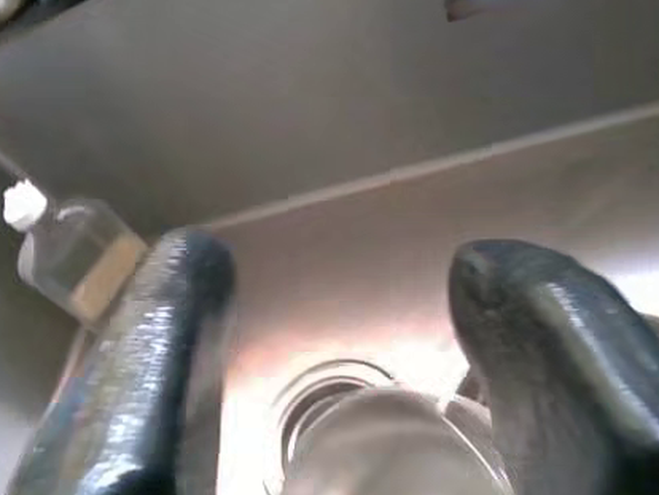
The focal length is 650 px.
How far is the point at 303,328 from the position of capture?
464 millimetres

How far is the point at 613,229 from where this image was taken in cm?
39.3

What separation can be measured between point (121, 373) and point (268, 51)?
38.8 cm

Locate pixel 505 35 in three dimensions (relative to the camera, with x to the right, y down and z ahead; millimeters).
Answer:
(105, -128, 392)

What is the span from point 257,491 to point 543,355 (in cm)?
36.9

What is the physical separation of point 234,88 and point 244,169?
8.4 centimetres

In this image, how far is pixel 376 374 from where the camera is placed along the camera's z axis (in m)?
0.411

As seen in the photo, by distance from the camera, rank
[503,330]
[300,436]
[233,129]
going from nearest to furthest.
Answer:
1. [503,330]
2. [300,436]
3. [233,129]

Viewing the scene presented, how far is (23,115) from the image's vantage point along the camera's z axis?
491 millimetres

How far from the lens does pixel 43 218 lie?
419 mm

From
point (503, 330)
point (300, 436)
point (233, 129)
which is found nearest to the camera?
point (503, 330)

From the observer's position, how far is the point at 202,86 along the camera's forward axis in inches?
17.78

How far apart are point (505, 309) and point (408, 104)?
0.383 meters

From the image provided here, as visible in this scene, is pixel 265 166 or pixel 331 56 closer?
pixel 331 56

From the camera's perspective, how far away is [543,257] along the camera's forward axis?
0.080 meters

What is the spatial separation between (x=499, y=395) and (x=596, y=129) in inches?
15.82

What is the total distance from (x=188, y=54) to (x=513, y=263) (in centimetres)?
39.3

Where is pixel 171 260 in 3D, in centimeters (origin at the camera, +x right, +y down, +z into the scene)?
(-2.0, 0.2, 8.0)

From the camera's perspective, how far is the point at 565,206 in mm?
419

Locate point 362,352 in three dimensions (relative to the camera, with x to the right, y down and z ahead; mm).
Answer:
(22, 70, 428)

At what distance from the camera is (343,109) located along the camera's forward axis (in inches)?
17.83

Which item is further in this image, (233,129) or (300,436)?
(233,129)

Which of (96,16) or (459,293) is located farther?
(96,16)
